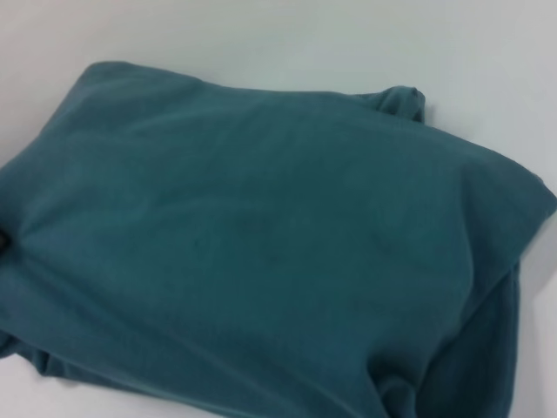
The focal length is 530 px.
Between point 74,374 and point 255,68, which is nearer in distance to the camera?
point 74,374

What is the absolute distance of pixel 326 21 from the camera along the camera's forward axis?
0.37m

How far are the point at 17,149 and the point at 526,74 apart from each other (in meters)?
0.33

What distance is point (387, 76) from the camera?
0.34 metres

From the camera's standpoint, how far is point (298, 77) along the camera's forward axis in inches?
13.71

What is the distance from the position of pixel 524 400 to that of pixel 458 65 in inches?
7.92

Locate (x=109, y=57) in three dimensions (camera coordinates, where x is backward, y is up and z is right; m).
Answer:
(-0.392, 0.112, -0.129)

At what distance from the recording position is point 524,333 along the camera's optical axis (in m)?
0.24

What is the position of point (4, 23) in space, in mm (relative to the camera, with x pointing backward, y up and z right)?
(-437, 153, -230)

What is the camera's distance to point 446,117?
0.31m

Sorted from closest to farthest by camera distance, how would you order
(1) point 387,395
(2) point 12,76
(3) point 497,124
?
1. (1) point 387,395
2. (3) point 497,124
3. (2) point 12,76

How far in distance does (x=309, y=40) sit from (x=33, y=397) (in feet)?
0.89

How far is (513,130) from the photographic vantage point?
11.75 inches

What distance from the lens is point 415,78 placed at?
0.33 meters

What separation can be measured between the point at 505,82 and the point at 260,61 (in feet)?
0.51

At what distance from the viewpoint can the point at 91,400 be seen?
25.2 centimetres

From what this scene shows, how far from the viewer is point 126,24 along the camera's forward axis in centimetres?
40.9

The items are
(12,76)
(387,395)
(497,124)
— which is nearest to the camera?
(387,395)

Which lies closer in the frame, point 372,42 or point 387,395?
point 387,395

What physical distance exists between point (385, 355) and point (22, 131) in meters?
0.29

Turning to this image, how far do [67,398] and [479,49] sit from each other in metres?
0.31

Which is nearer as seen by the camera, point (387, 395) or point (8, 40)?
point (387, 395)

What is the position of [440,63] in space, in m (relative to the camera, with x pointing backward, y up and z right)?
(-0.335, 0.093, 0.099)
